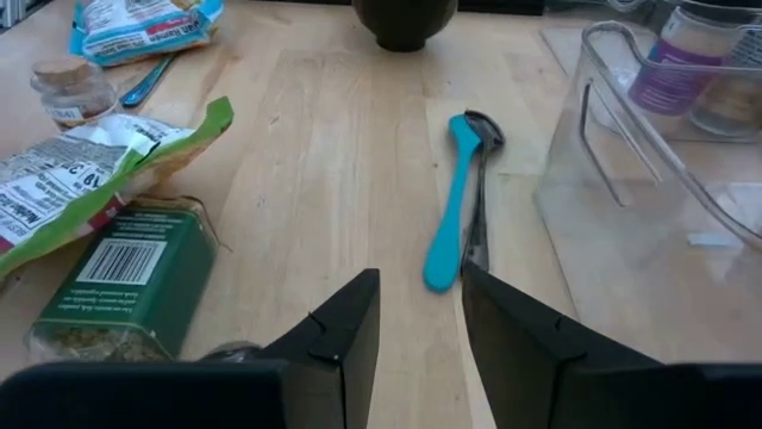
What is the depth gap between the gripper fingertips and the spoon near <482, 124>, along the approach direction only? approx. 0.219 m
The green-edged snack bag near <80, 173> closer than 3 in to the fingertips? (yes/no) no
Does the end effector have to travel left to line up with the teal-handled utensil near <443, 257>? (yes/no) no
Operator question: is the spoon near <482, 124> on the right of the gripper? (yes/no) yes
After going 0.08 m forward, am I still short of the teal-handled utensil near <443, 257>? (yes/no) yes
